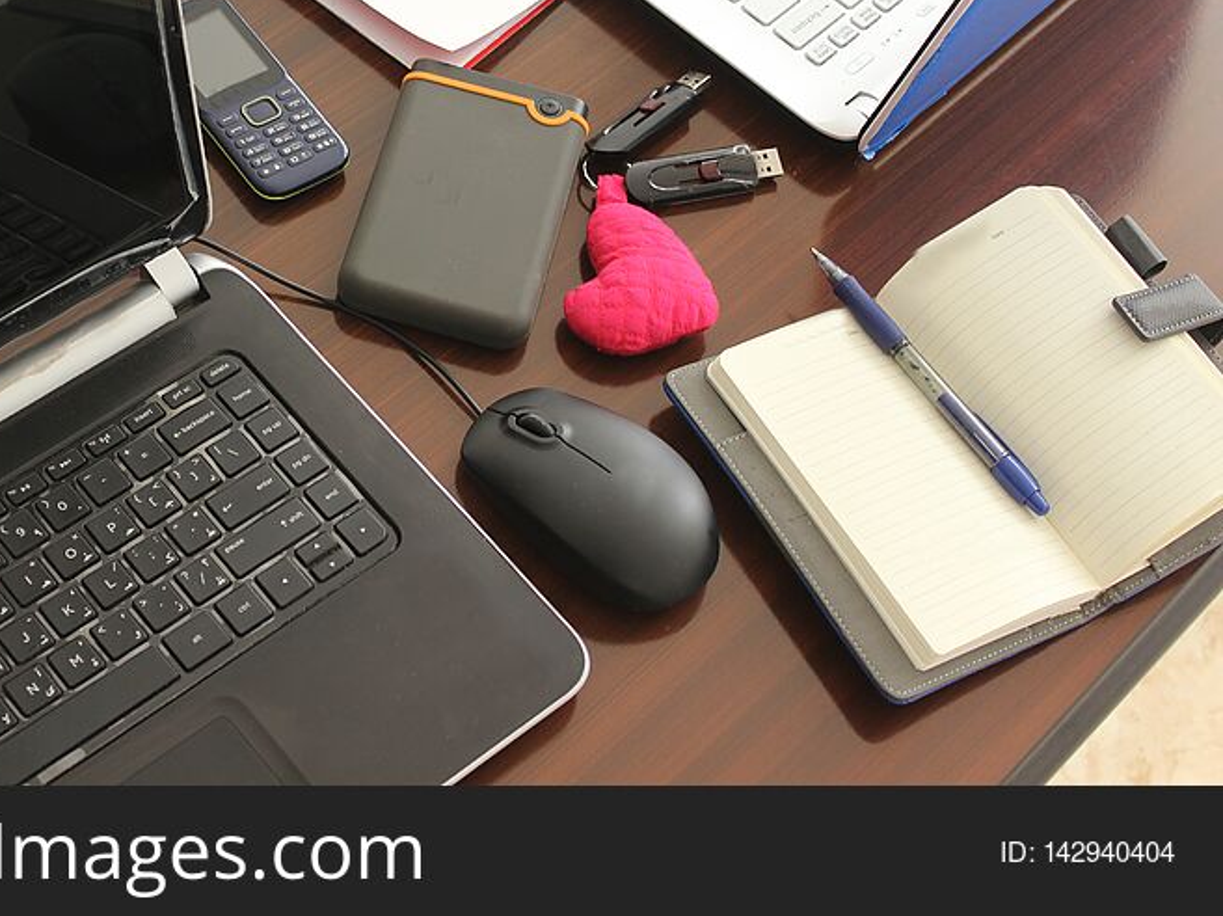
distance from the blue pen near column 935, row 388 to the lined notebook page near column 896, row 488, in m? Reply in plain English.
Taking depth into account, the blue pen near column 935, row 388 and the lined notebook page near column 896, row 488 are 0.044 m apart.
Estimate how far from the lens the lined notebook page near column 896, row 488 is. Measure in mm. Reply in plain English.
From the viewpoint of this photo, the lined notebook page near column 896, row 488 is 872 mm away.
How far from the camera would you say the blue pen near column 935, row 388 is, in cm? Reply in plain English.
From where the picture was taken, the blue pen near column 935, row 388 is about 89.1 cm away.
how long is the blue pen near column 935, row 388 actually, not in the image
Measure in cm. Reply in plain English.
A ruler laid along the blue pen near column 935, row 388 would read about 12.8 cm.
